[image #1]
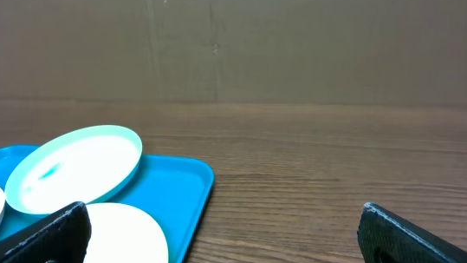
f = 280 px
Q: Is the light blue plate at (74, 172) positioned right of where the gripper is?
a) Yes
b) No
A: b
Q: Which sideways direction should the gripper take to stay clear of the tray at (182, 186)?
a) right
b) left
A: a
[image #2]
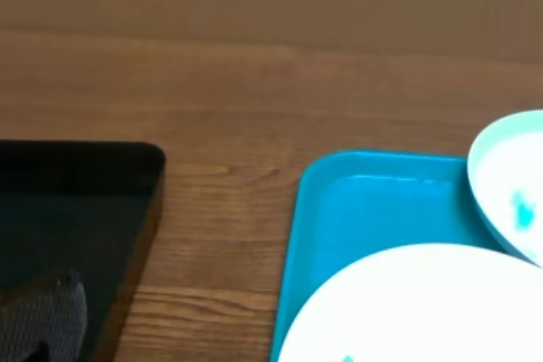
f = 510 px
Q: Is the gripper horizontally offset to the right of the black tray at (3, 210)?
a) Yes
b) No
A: a
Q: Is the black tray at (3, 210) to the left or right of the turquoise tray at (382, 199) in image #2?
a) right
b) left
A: b
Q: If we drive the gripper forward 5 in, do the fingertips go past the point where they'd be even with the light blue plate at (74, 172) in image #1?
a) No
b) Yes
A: a
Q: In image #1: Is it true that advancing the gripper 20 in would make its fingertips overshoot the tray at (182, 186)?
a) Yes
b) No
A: a
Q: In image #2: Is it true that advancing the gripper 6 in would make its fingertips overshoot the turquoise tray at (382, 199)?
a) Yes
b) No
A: b
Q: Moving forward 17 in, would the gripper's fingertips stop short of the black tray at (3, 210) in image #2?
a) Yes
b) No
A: b
